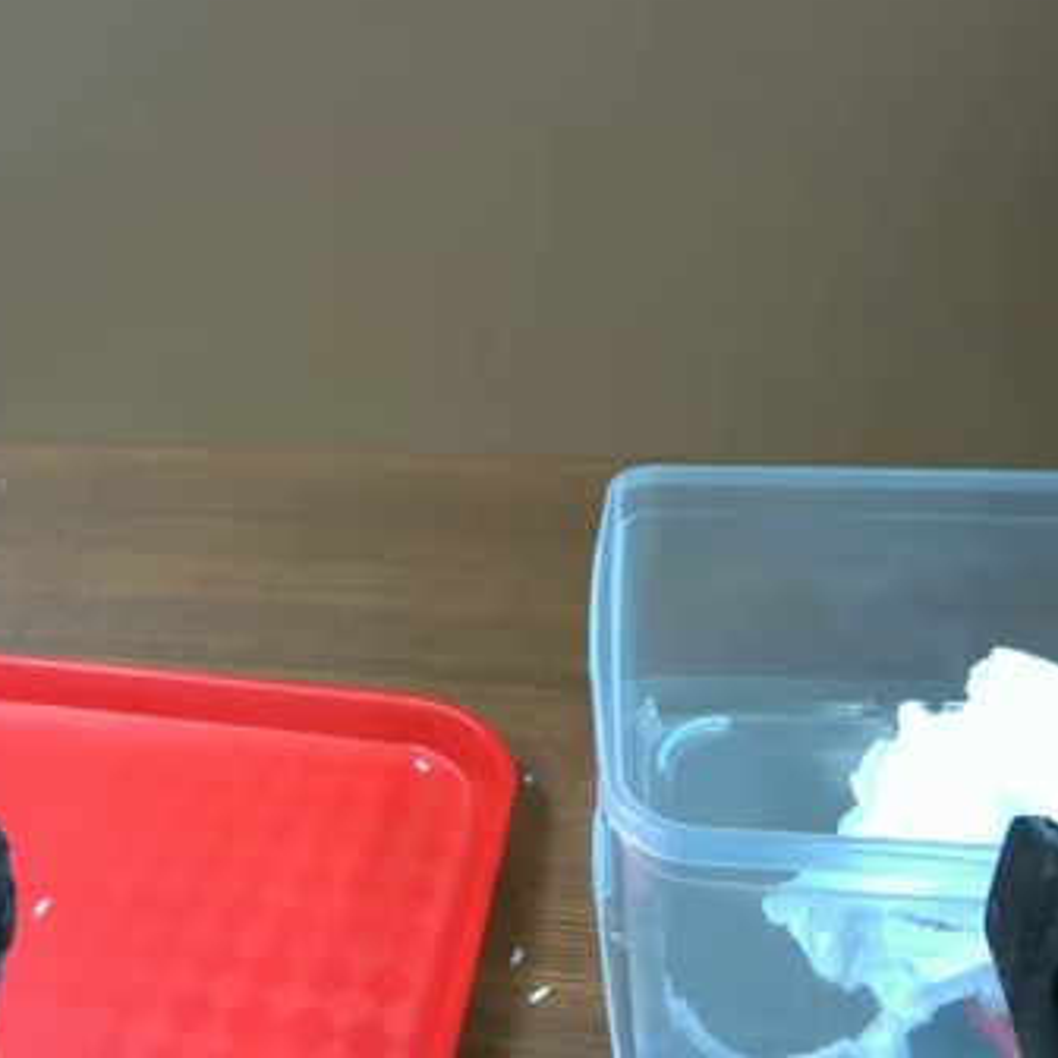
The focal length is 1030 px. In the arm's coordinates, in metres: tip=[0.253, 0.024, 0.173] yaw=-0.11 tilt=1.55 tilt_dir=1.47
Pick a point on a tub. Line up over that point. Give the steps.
Tub: pixel (1015, 555)
Going straight down, the gripper lands: below the picture
Gap right in the picture ≈ 0.179 m
Gap up in the picture ≈ 0.252 m
Picture right, in the arm's axes = (cos(yaw), sin(yaw)) = (cos(-0.11), sin(-0.11)) = (0.994, -0.110)
Picture up, in the arm's axes = (-sin(yaw), cos(yaw)) = (0.110, 0.994)
Move = gap right × picture right + gap up × picture up = 0.179 × (0.994, -0.110) + 0.252 × (0.110, 0.994) = (0.206, 0.231) m
Target = tip + move = (0.253, 0.024) + (0.206, 0.231) = (0.459, 0.255) m
Length of the move = √(0.206² + 0.231²) = 0.310 m
Already lined up (within 0.02 m)? 0.310 ≥ 0.02, so no
